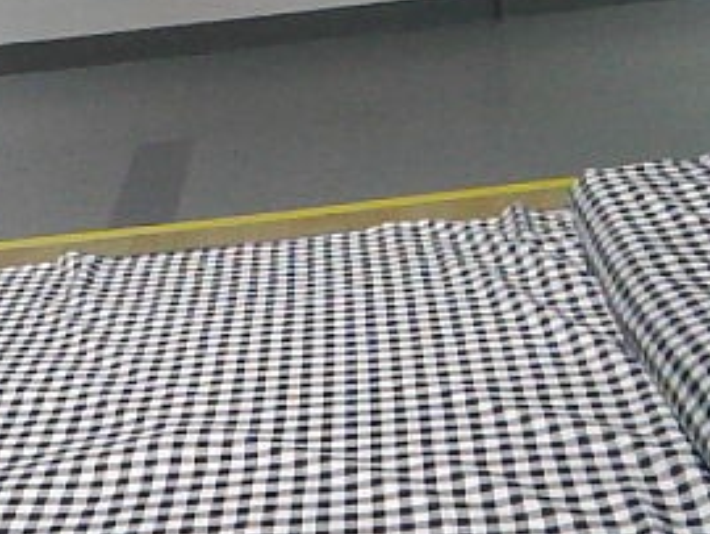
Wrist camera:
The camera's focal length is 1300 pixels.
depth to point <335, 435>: 1.08 metres
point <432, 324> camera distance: 1.26 metres
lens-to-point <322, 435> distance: 1.08 metres
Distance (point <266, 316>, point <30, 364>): 0.24 metres
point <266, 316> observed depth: 1.32 metres
